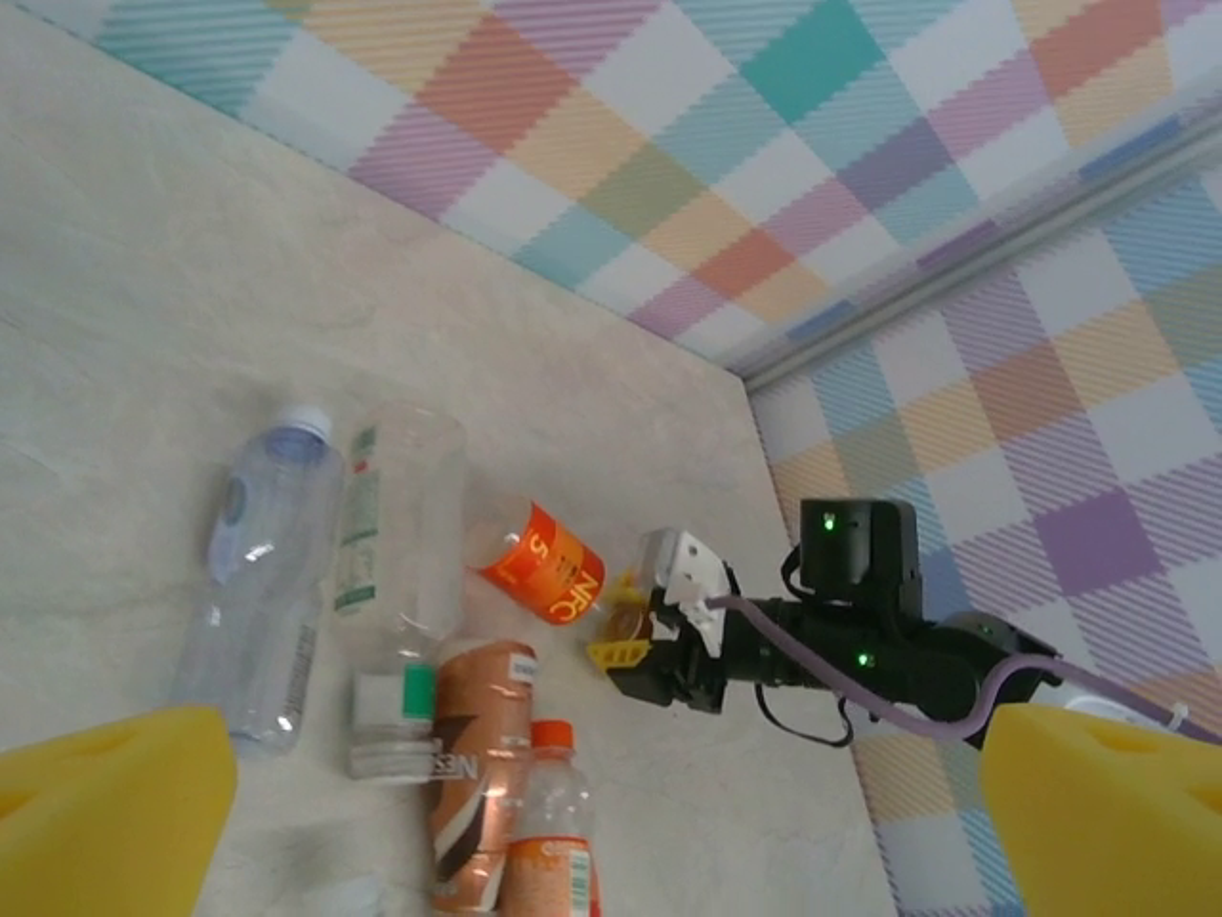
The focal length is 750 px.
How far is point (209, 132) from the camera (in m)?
0.489
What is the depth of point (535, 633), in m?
0.532
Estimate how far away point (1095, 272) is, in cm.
78.6
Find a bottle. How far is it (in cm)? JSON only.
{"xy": [249, 654], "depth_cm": 32.5}
